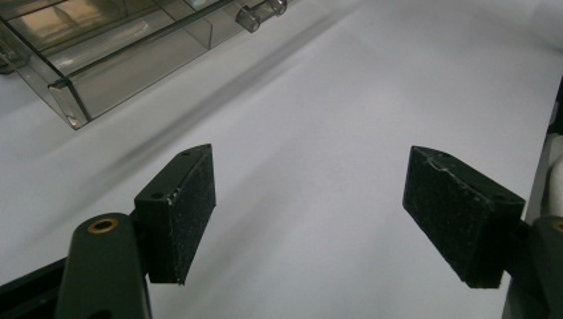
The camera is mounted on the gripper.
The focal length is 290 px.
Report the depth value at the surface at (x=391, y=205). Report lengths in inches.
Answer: The depth is 7.0 inches.
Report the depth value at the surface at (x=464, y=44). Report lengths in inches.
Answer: The depth is 11.3 inches.
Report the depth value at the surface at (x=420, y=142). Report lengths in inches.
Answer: The depth is 8.2 inches.
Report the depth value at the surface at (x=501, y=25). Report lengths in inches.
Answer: The depth is 12.8 inches.
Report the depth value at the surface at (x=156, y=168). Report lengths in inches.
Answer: The depth is 6.1 inches.
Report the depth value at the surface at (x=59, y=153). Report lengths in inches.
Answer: The depth is 5.8 inches.
